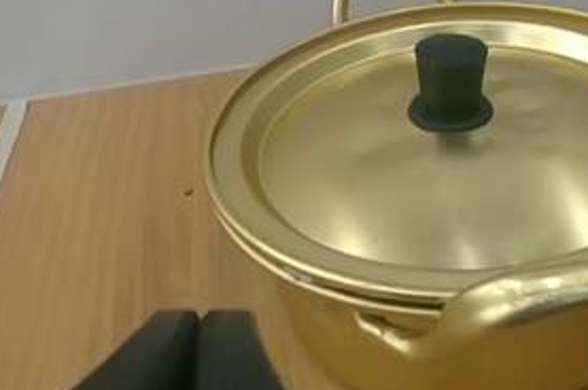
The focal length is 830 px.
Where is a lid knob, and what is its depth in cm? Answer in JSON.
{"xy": [448, 104], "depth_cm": 26.0}
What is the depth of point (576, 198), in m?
0.234
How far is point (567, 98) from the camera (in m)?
0.275
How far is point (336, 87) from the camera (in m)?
0.310
